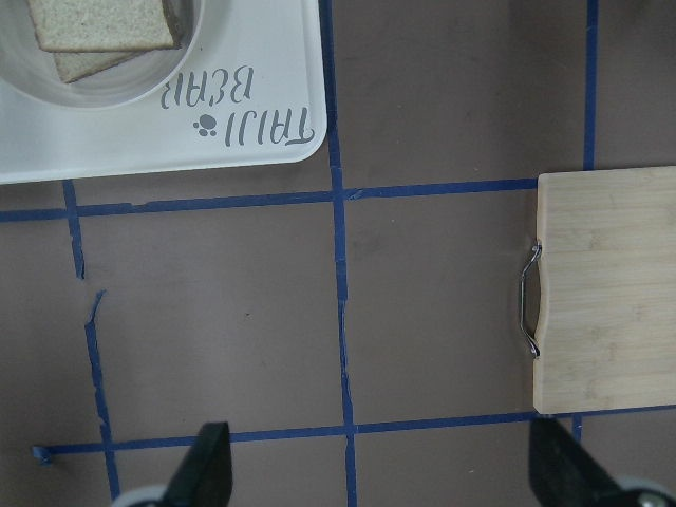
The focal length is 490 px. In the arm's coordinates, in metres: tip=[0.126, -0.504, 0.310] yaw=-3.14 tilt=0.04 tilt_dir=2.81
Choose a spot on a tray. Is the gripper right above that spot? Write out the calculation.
Tray: pixel (243, 105)
Going straight down, the gripper lands at: (341, 273)
Gap right in the picture ≈ -0.085 m
Gap up in the picture ≈ 0.157 m
Picture right, in the arm's axes = (cos(yaw), sin(yaw)) = (cos(-3.14), sin(-3.14)) = (-1.000, -0.002)
Picture up, in the arm's axes = (-sin(yaw), cos(yaw)) = (0.002, -1.000)
Move = gap right × picture right + gap up × picture up = -0.085 × (-1.000, -0.002) + 0.157 × (0.002, -1.000) = (0.085, -0.157) m
New position = tip + move = (0.126, -0.504) + (0.085, -0.157) = (0.211, -0.661) m
Length of the move = √(0.085² + (-0.157)²) = 0.179 m
Lined up (within 0.02 m)? 0.179 ≥ 0.02, so no
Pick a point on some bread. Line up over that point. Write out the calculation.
Bread: pixel (69, 25)
Going straight down, the gripper lands at: (341, 273)
Gap right in the picture ≈ -0.216 m
Gap up in the picture ≈ 0.215 m
Picture right, in the arm's axes = (cos(yaw), sin(yaw)) = (cos(-3.14), sin(-3.14)) = (-1.000, -0.002)
Picture up, in the arm's axes = (-sin(yaw), cos(yaw)) = (0.002, -1.000)
Move = gap right × picture right + gap up × picture up = -0.216 × (-1.000, -0.002) + 0.215 × (0.002, -1.000) = (0.216, -0.215) m
New position = tip + move = (0.126, -0.504) + (0.216, -0.215) = (0.342, -0.719) m
Length of the move = √(0.216² + (-0.215)²) = 0.305 m
Lined up already (within 0.02 m)? 0.305 ≥ 0.02, so no
